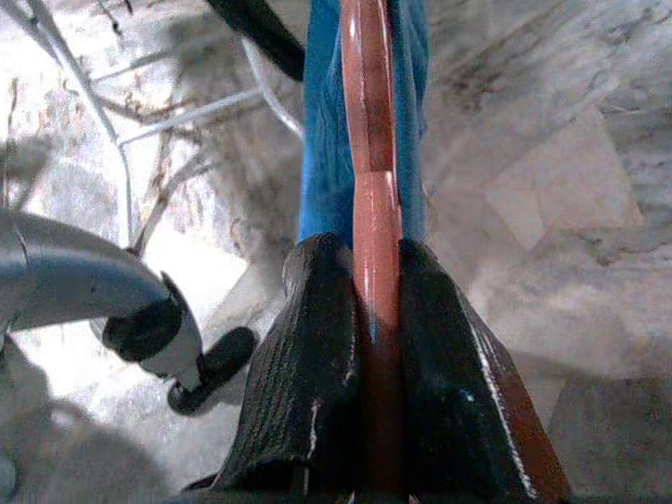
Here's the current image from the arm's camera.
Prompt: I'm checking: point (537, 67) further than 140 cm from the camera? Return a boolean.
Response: False

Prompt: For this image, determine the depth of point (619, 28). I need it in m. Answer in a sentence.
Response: Point (619, 28) lies at roughly 1.112 m from the camera.

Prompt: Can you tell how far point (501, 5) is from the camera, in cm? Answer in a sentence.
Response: Seen from the camera, point (501, 5) lies at a depth of 116.3 cm.

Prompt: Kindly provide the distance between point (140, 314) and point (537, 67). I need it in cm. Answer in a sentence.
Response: As the crow flies, point (140, 314) to point (537, 67) is 105.3 cm.

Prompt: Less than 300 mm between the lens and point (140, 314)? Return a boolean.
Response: False

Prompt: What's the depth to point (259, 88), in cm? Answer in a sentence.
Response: The z-distance from the camera to point (259, 88) is 88.1 cm.

